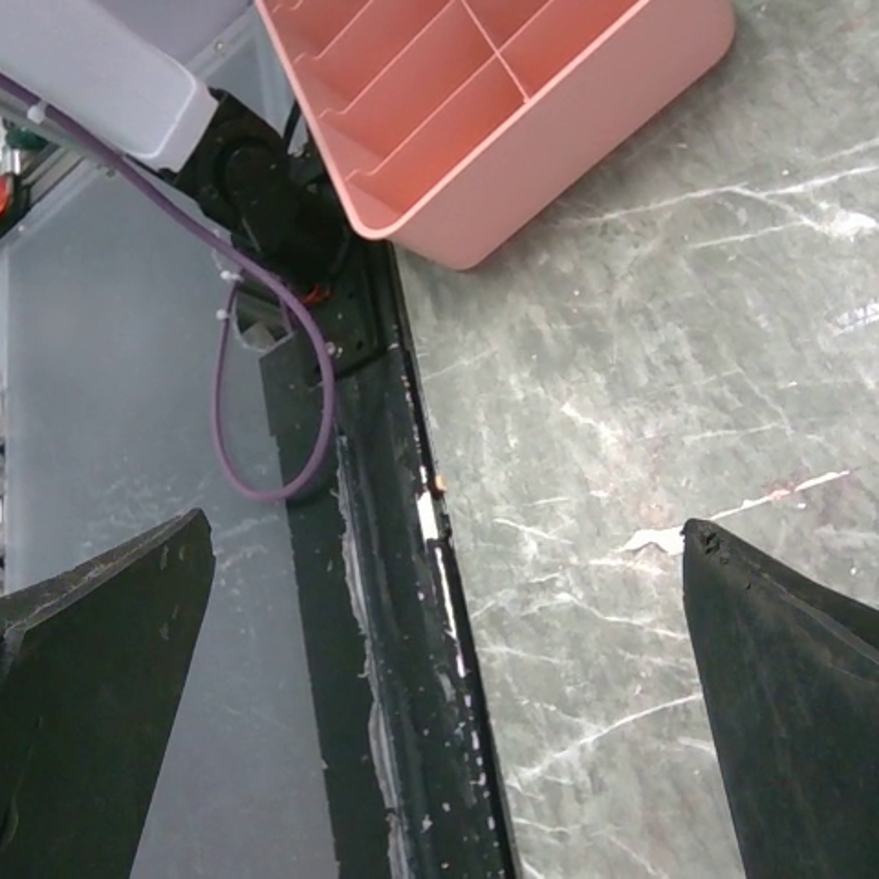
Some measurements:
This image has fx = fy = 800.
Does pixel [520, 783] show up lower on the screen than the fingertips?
Yes.

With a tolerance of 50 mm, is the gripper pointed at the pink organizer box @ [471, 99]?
No.

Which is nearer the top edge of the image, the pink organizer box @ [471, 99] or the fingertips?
The pink organizer box @ [471, 99] is closer to the top edge than the fingertips.

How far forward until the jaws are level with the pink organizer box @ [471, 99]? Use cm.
That'd be 36.1 cm.

